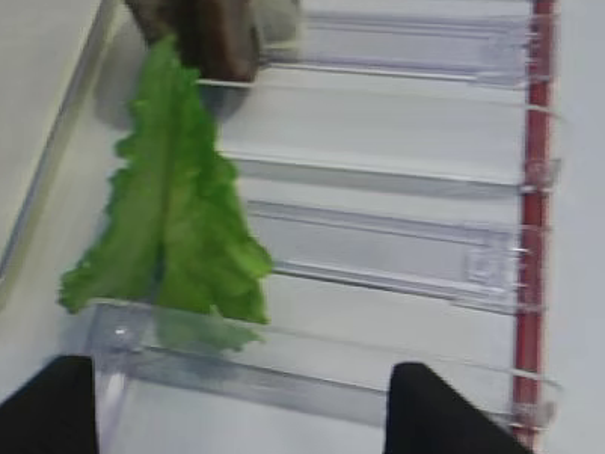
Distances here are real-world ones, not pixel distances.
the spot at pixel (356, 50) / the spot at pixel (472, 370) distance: 17.5 centimeters
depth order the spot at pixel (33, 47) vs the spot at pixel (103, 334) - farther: The spot at pixel (33, 47)
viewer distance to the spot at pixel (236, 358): 31.2 centimeters
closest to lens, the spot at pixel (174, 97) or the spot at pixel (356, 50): The spot at pixel (174, 97)
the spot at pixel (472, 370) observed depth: 30.1 centimeters
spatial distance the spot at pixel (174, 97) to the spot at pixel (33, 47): 18.5 centimeters
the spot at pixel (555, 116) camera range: 35.4 centimeters
